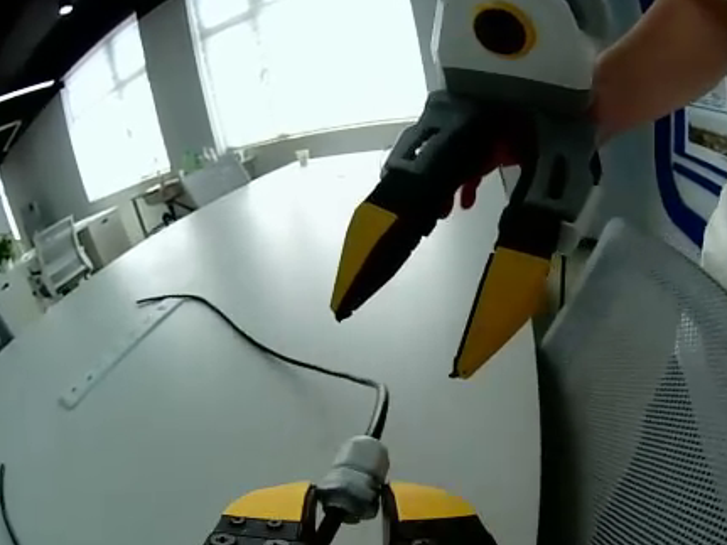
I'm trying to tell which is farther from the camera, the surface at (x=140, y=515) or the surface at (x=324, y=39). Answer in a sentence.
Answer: Comparing the surface at (x=324, y=39) and the surface at (x=140, y=515), the more distant object is the surface at (x=324, y=39).
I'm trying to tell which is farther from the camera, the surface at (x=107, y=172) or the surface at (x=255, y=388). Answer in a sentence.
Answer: Comparing the surface at (x=255, y=388) and the surface at (x=107, y=172), the more distant object is the surface at (x=107, y=172).
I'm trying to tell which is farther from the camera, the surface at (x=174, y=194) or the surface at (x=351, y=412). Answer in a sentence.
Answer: Comparing the surface at (x=351, y=412) and the surface at (x=174, y=194), the more distant object is the surface at (x=174, y=194).
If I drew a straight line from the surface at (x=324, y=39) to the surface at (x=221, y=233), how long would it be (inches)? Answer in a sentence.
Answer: The real-world distance between the surface at (x=324, y=39) and the surface at (x=221, y=233) is approximately 81.0 inches.
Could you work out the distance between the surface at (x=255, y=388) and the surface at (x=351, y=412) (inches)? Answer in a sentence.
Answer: The surface at (x=255, y=388) and the surface at (x=351, y=412) sit about 4.6 inches from each other.
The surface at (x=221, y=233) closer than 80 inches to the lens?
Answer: yep
